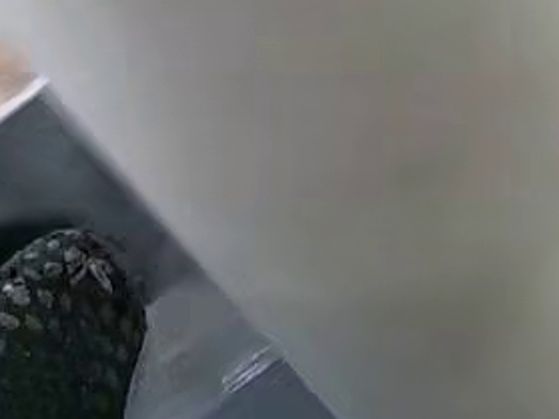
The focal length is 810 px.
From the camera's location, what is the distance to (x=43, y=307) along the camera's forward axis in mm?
81

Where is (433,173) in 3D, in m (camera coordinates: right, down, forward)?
(0.010, -0.002, 0.054)

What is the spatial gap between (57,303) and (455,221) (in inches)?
1.76

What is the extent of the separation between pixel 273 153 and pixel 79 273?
41mm

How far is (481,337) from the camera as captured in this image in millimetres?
62

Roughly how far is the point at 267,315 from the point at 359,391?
1.1cm

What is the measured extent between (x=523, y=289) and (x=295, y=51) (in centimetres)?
2.5

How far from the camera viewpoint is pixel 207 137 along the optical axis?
5.5 cm

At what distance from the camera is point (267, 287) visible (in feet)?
0.213

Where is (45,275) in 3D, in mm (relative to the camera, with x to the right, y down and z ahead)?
(-24, 7, 84)

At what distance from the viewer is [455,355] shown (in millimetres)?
64

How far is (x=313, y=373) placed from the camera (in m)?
0.074

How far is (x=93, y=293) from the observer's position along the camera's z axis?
0.290ft

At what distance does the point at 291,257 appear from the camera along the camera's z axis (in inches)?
2.38

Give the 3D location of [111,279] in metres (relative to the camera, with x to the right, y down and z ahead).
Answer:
(-0.019, 0.008, 0.093)

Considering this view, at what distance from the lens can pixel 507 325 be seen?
0.202 ft

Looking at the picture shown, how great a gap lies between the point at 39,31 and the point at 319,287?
28mm

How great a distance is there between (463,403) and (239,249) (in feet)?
0.074
